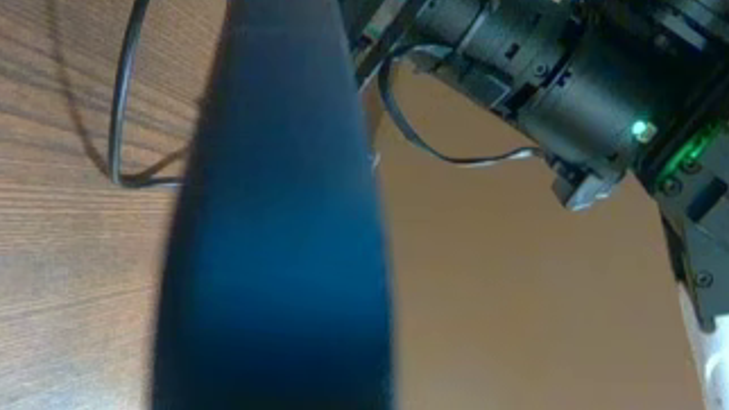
(1) Camera-to-surface at (x=605, y=168) range? (Unit: inches)
Solution: The depth is 12.3 inches.
(2) How much more depth does the surface at (x=492, y=254) have than the surface at (x=399, y=5)? (Unit: inches)
Solution: 25.9 inches more distance.
(3) Tell me how far into the scene the surface at (x=646, y=216) sits, measured from the camera. (Unit: inches)
Solution: Somewhere near 35.2 inches.
(4) is the surface at (x=440, y=205) behind the surface at (x=580, y=159) depth-wise
(Y/N)
Solution: Y
(5) Tell me the distance from the viewpoint to the surface at (x=91, y=146). (Unit: inches)
Solution: About 11.5 inches.
(6) Let me check the distance from the surface at (x=91, y=146) to the surface at (x=605, y=168). (Unit: inches)
Solution: Roughly 8.3 inches.
